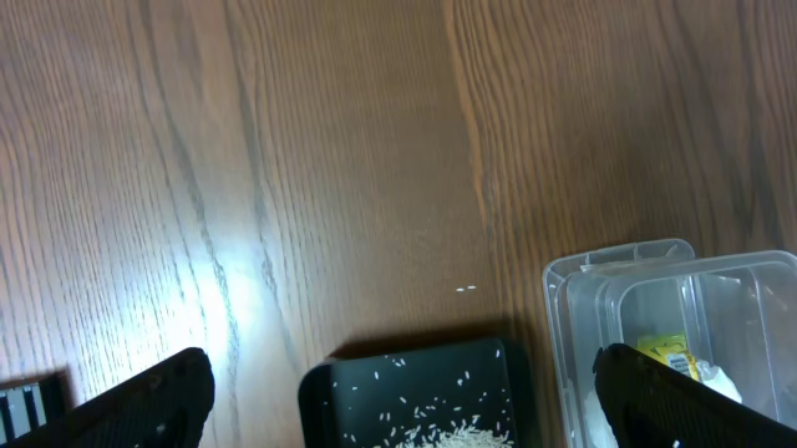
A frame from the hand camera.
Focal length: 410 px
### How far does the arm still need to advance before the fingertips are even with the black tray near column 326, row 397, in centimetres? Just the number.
18.3

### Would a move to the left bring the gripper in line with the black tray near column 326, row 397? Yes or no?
yes

